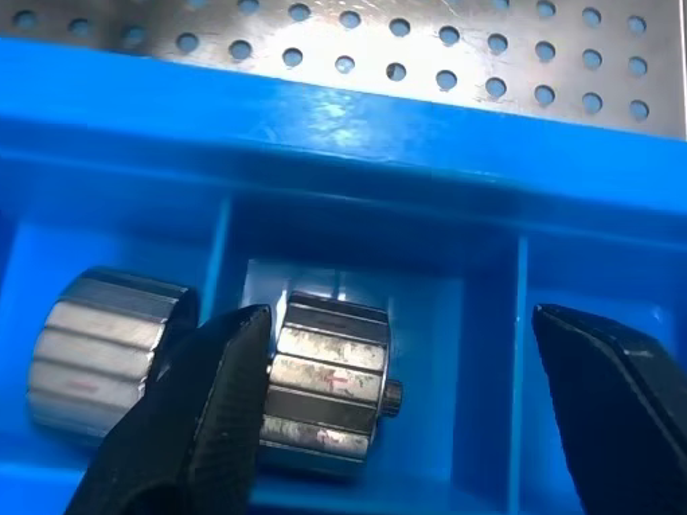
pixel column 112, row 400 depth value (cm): 9.5
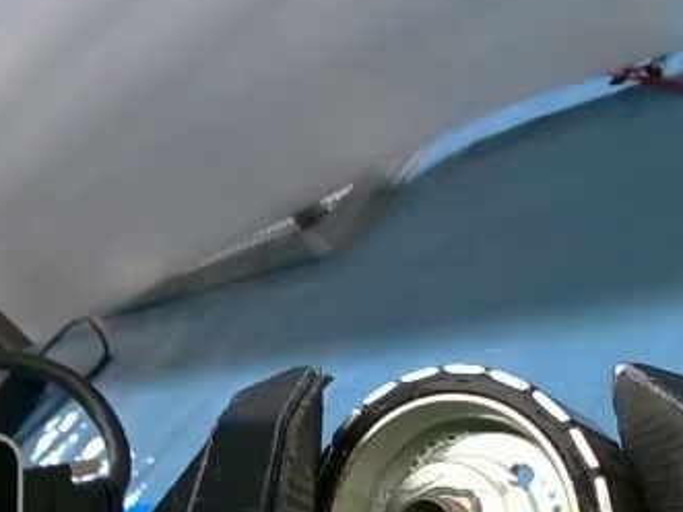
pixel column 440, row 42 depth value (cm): 68.8
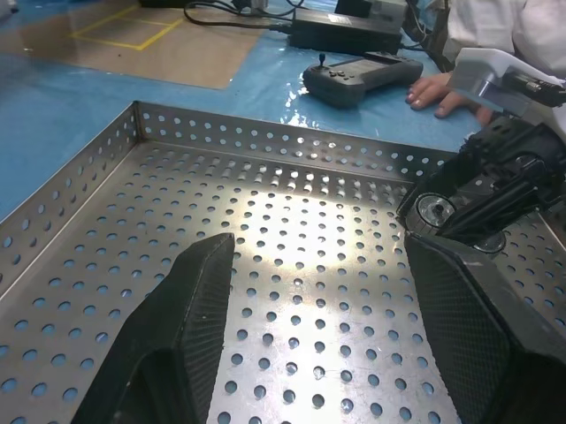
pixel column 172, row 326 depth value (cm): 6.3
